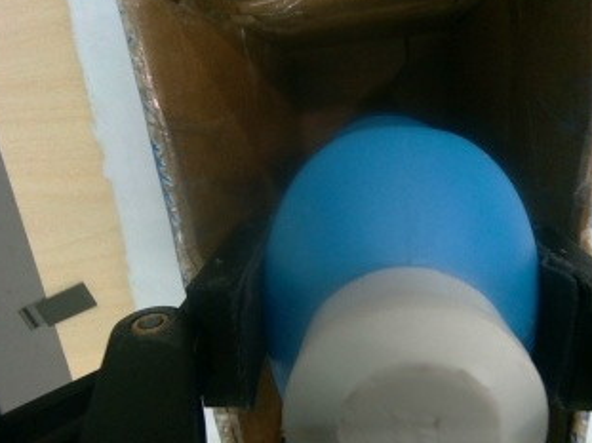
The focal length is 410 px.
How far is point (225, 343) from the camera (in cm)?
7.6
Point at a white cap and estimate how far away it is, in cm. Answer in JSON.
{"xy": [414, 371], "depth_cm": 5.4}
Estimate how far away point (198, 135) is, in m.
0.112
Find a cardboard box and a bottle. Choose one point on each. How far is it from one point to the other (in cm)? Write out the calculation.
Cardboard box: pixel (269, 63), depth ≈ 18.5 cm
Bottle: pixel (402, 267), depth ≈ 7.1 cm
Difference across the image ≈ 8.9 cm
Depth difference = 18.5 − 7.1 = 11.4 cm
Straight-line distance = √(difference across the image² + depth difference²) = √(8.9² + 11.4²) = 14.5 cm
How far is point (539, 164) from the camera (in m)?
0.098
